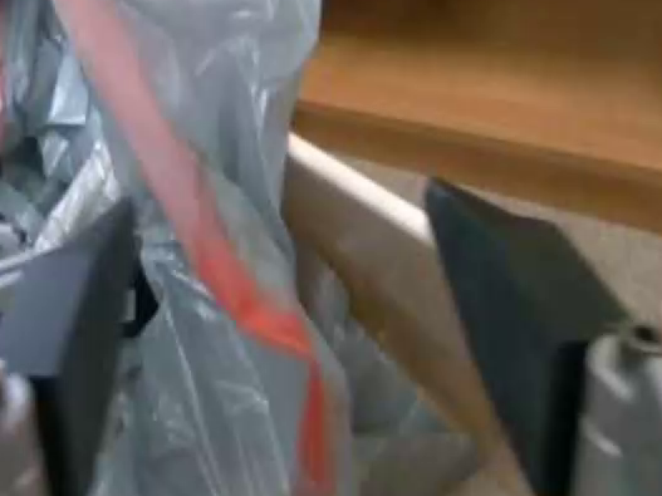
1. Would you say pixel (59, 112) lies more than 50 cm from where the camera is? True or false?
True
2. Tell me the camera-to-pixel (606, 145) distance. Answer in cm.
46.4 cm
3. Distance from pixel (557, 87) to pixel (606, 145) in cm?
5.7 cm
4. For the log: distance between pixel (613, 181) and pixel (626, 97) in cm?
4.8 cm
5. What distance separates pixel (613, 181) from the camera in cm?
49.3 cm
